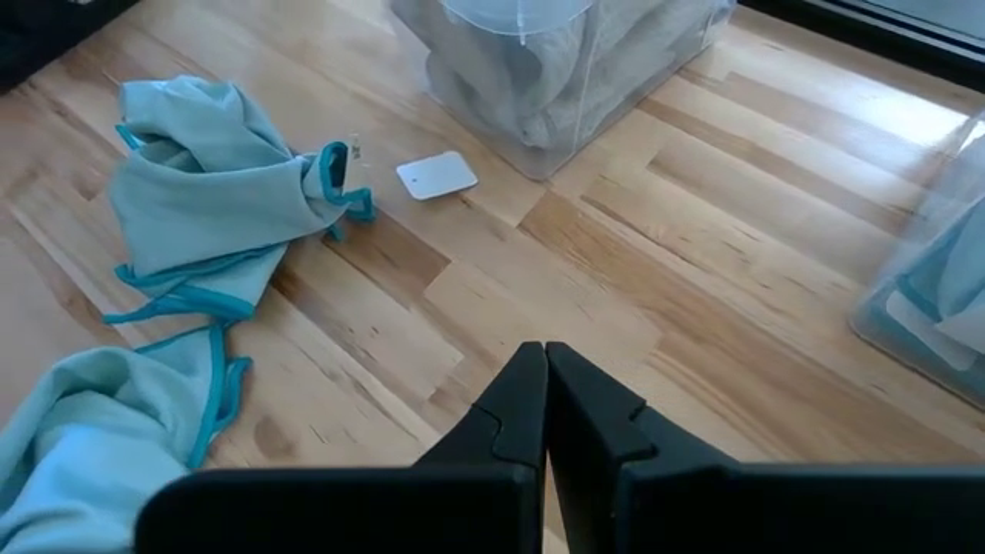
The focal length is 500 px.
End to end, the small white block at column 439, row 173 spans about 5.0 cm.
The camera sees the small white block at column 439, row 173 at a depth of 36.3 cm.
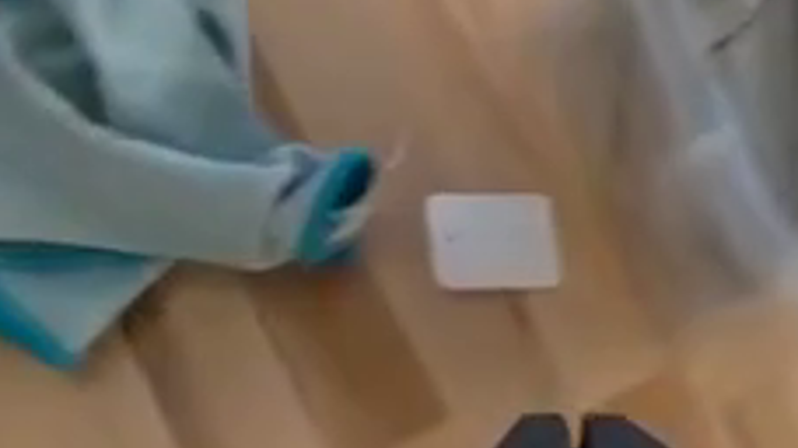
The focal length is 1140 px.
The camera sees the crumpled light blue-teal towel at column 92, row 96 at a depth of 33.4 cm.
